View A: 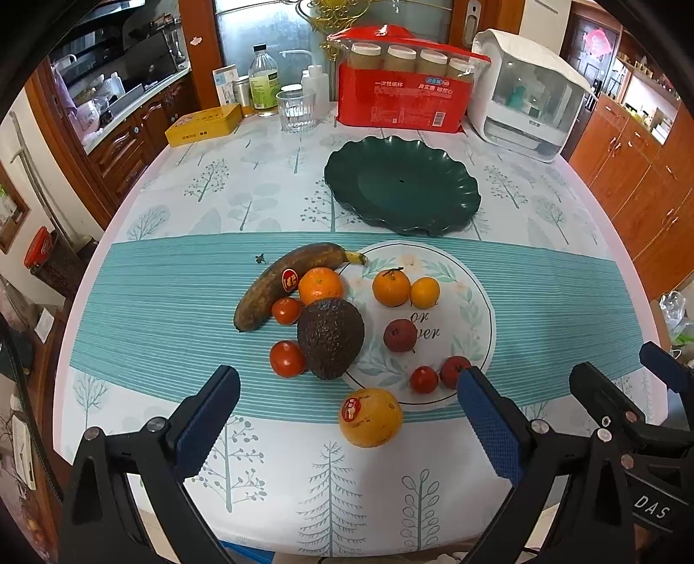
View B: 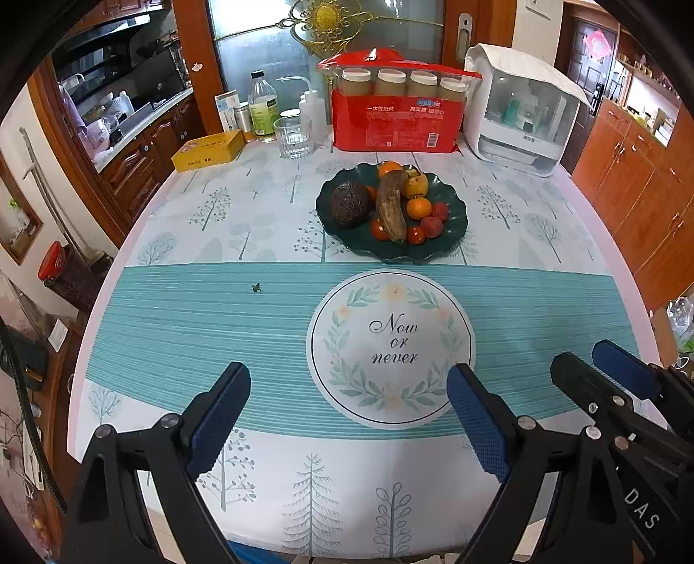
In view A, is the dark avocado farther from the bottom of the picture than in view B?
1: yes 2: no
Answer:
2
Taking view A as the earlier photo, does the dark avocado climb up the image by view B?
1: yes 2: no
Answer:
1
